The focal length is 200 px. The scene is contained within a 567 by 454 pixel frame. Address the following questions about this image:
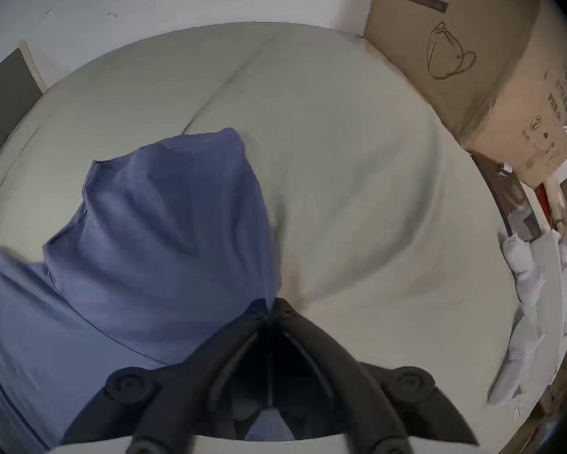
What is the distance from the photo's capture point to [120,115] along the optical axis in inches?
7.19

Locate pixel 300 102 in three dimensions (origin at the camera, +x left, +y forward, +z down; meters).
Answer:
(-0.022, 0.206, -0.144)

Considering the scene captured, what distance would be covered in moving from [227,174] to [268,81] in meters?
0.170

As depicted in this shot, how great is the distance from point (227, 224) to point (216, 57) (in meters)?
0.332

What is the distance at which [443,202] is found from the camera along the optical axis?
0.172m

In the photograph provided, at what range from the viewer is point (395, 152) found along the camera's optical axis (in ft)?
0.622

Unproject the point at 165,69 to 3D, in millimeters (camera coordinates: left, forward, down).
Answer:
(205, 241, -280)

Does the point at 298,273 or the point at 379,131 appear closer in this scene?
the point at 298,273

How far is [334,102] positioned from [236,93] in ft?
0.399

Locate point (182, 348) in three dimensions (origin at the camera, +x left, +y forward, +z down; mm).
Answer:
(59, 98, 75)

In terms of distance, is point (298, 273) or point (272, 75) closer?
point (298, 273)

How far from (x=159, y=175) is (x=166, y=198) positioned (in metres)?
0.023

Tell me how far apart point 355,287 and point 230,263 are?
8.5 cm

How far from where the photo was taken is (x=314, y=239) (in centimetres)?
14.0

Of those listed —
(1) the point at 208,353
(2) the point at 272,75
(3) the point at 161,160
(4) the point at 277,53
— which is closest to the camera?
(1) the point at 208,353

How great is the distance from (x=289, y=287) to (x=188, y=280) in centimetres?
6.3

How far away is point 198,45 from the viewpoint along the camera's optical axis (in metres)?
0.297

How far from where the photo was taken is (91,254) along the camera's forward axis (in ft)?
0.350

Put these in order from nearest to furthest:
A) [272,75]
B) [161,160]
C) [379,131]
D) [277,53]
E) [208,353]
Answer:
1. [208,353]
2. [161,160]
3. [379,131]
4. [272,75]
5. [277,53]

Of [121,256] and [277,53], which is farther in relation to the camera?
[277,53]

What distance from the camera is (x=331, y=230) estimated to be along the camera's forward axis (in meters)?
0.144

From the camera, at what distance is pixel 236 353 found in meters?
0.063

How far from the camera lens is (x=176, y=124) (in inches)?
6.91
